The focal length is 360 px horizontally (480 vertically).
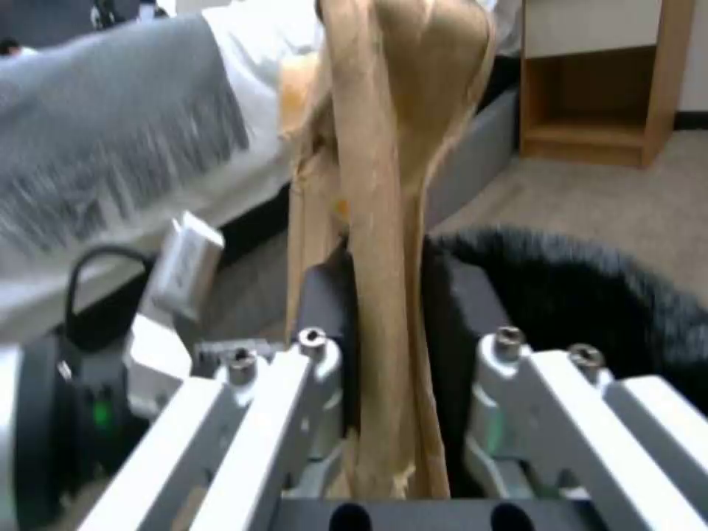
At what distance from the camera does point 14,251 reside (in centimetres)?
49.3

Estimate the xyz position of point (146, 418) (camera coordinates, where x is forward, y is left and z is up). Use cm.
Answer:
(18.6, 11.0, -5.9)

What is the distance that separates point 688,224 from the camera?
2.840ft

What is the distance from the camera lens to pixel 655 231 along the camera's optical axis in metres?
0.88

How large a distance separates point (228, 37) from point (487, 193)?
90.0cm

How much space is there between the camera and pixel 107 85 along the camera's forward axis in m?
0.55

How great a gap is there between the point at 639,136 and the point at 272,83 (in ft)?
3.72

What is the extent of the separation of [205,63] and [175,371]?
552mm

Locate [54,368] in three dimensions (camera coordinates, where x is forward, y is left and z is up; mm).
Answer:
(172, 146, -36)

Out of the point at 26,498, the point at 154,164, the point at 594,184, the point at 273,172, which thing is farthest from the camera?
the point at 594,184

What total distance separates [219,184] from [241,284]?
0.24 meters

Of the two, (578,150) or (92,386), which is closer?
(92,386)

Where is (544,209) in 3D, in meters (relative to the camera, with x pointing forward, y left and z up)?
(1.069, -0.560, 0.132)

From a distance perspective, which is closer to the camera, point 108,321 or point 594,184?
point 108,321

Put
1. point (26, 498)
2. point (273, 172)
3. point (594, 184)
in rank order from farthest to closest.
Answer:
point (594, 184) → point (273, 172) → point (26, 498)

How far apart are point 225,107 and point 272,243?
0.29m

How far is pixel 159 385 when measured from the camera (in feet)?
0.61

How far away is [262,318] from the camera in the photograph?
90.9cm

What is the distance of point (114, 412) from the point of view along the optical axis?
0.591 feet

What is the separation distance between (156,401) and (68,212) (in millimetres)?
478

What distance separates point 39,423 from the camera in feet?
0.52

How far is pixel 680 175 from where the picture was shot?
1.03 meters

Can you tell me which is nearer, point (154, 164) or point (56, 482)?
point (56, 482)
